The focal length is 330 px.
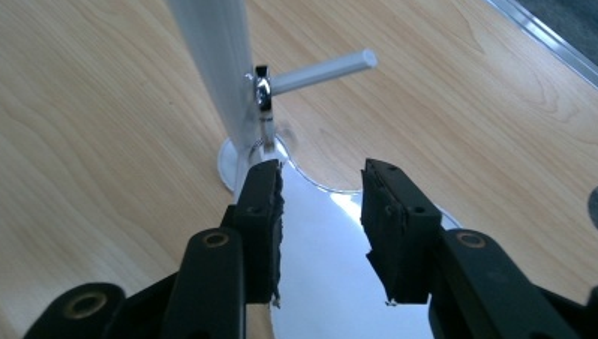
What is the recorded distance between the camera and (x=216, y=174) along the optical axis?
0.27 m

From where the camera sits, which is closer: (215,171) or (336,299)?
(336,299)

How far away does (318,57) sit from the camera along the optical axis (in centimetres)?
29.6

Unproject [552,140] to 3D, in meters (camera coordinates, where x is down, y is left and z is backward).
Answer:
(-0.026, -0.223, -0.288)

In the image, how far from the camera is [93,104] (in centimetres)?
27.8

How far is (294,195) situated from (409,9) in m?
0.21

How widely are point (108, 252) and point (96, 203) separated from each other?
0.04 metres

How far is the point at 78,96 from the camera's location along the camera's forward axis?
0.915 feet

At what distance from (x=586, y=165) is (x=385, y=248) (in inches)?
11.96

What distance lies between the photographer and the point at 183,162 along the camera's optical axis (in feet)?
0.89

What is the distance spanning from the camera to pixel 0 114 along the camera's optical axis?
273 millimetres

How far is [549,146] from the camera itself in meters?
0.29

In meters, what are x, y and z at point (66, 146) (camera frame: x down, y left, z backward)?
(-0.020, 0.195, -0.269)

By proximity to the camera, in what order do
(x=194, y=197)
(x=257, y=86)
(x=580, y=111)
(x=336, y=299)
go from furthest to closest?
(x=580, y=111)
(x=194, y=197)
(x=336, y=299)
(x=257, y=86)

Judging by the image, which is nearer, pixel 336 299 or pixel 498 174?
pixel 336 299

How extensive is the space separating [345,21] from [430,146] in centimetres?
14.0

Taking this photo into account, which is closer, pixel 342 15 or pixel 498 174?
pixel 498 174

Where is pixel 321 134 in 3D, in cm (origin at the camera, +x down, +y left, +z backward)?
(-3.0, -1.9, -28.0)

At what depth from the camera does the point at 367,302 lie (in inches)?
9.58

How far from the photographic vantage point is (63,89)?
28.0cm

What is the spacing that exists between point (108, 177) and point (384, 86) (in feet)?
0.81

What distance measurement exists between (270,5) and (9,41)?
0.24m

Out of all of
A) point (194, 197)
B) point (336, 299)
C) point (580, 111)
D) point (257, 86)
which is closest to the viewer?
point (257, 86)
